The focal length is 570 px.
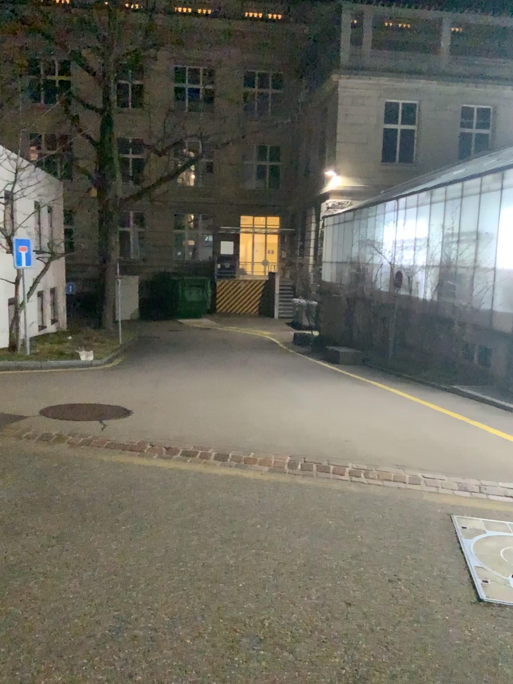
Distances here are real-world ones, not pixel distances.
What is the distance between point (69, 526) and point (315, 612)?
1.64 meters

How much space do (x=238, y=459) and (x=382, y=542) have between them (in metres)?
1.64

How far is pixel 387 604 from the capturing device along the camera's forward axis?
292 centimetres

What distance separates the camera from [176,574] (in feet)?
10.1

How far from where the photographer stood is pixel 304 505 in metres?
4.11

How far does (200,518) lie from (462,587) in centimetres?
165

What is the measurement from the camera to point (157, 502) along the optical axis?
3986 mm

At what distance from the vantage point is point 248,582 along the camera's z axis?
3.05m

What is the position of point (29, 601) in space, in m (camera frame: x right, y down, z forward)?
(-1.10, 1.29, 2.76)

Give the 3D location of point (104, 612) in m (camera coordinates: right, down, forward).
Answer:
(-0.72, 1.32, 2.71)

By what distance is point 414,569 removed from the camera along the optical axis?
3279 mm

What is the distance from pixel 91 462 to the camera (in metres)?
4.66

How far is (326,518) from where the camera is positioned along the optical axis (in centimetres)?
390

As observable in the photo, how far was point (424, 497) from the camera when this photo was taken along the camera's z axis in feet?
14.2

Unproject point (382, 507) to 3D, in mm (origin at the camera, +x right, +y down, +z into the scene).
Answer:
(918, 1256, 4125)
